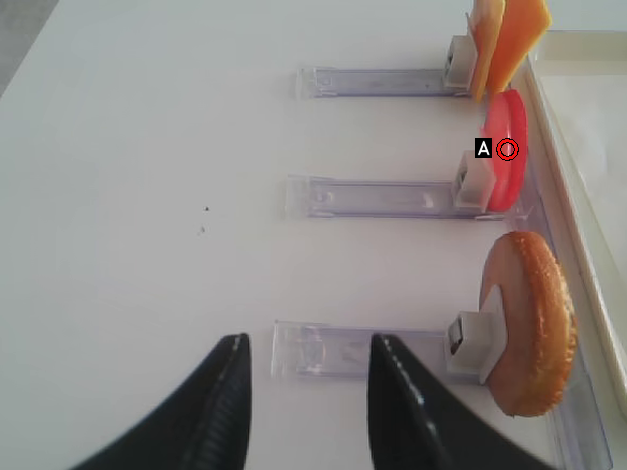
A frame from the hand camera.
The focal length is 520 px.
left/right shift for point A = 13.0 centimetres to the right
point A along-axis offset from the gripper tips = 23.1 centimetres
